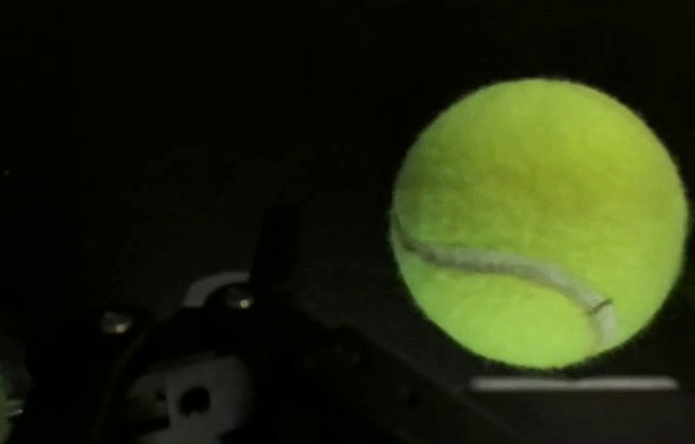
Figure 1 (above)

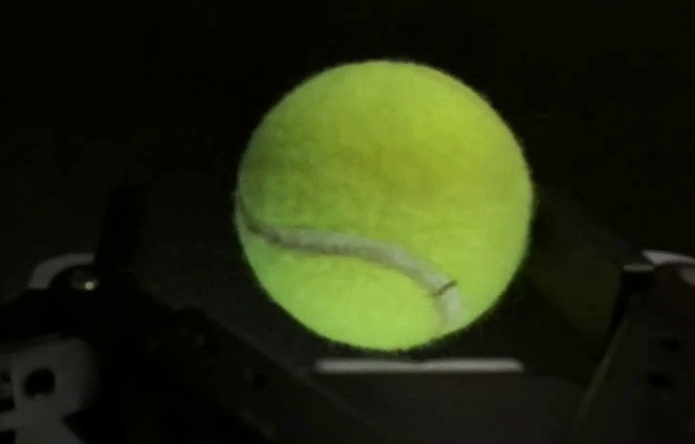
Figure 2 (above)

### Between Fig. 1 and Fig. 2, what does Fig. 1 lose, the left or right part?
right

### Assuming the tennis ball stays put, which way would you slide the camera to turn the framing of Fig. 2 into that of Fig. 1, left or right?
left

